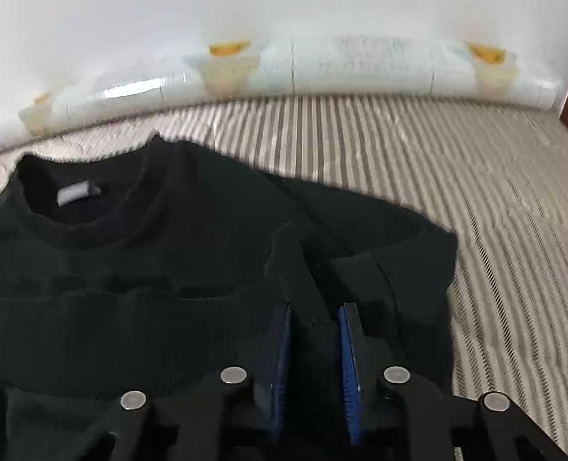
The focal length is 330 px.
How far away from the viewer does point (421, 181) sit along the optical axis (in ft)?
0.696

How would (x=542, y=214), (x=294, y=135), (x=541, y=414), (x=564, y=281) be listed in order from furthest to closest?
(x=294, y=135)
(x=542, y=214)
(x=564, y=281)
(x=541, y=414)

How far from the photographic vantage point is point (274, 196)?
0.182m

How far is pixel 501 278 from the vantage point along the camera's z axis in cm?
16.0

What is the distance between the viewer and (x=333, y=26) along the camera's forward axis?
276 millimetres

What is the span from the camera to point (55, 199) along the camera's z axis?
8.82 inches

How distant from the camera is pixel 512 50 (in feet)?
0.821

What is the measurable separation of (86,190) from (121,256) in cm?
8.2

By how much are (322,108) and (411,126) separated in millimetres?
80

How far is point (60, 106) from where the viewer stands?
0.304 meters

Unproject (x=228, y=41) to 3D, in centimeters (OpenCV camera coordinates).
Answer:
(-5.9, -19.0, 28.9)

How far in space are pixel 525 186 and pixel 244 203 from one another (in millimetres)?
206

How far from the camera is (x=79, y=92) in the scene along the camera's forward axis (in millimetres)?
305

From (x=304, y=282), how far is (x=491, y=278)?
0.113 meters

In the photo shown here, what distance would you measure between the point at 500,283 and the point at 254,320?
0.455 ft

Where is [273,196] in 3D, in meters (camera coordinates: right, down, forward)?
(-0.006, -0.019, 0.182)

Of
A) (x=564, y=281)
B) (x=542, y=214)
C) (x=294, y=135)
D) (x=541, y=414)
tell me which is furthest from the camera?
(x=294, y=135)

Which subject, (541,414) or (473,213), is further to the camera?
(473,213)

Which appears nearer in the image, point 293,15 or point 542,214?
point 542,214

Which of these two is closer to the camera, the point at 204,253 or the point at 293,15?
the point at 204,253

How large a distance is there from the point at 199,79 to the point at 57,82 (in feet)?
0.790

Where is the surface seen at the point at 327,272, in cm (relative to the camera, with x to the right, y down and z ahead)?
(2.0, 1.9, 14.8)

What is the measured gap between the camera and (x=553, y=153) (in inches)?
8.47
